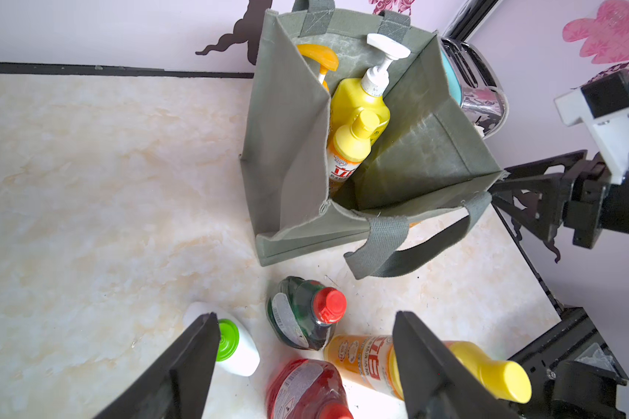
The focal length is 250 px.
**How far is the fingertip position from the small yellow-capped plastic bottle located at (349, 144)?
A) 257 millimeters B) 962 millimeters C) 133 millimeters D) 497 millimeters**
A)

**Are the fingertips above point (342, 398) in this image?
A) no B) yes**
B)

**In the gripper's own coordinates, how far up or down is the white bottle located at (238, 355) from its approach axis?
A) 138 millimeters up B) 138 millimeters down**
B)

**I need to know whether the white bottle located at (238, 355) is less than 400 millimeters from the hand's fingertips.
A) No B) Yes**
B)

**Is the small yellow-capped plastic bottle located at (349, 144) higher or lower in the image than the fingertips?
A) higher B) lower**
A)

